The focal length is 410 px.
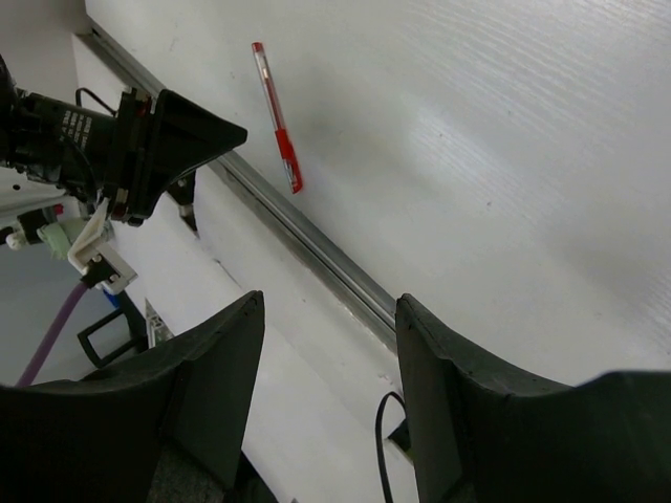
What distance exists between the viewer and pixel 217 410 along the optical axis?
98mm

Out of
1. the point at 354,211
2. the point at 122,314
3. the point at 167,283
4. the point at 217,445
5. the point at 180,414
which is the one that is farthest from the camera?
the point at 122,314

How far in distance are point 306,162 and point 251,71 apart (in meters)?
0.11

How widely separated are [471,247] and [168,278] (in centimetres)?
66.4

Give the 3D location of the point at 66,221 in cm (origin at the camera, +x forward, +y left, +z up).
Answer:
(88.7, 60.6, 5.9)

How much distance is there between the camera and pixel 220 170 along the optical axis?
0.53 meters

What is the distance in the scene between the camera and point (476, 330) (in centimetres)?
33.6

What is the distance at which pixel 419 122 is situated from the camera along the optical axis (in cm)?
30.5

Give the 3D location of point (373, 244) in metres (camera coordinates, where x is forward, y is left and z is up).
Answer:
(0.383, -0.027, 0.004)

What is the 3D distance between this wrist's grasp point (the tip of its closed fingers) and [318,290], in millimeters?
314

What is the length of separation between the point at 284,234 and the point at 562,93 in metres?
0.32

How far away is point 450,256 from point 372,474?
1.145 feet

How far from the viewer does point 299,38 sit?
35.7 cm

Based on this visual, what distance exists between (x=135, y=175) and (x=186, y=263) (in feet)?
1.45

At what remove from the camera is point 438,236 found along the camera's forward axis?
1.080 feet

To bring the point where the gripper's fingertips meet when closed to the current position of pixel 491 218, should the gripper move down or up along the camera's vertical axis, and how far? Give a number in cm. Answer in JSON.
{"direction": "up", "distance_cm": 4.1}

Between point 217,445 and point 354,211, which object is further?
point 354,211

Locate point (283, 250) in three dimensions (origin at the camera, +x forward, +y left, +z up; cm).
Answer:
(48.1, 7.1, -0.3)

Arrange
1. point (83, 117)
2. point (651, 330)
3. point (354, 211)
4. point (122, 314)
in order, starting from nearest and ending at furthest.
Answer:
1. point (651, 330)
2. point (83, 117)
3. point (354, 211)
4. point (122, 314)

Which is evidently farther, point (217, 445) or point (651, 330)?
point (651, 330)

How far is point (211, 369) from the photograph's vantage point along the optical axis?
9.3 centimetres

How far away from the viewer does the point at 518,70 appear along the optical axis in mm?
246

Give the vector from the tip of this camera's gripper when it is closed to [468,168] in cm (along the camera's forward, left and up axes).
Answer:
(14.2, -9.3, 7.6)

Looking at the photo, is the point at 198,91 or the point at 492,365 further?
the point at 198,91

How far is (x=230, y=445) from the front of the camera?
4.27 inches

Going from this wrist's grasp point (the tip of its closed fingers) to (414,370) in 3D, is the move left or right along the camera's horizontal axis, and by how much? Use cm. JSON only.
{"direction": "right", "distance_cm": 2.4}

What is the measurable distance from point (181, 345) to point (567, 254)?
249mm
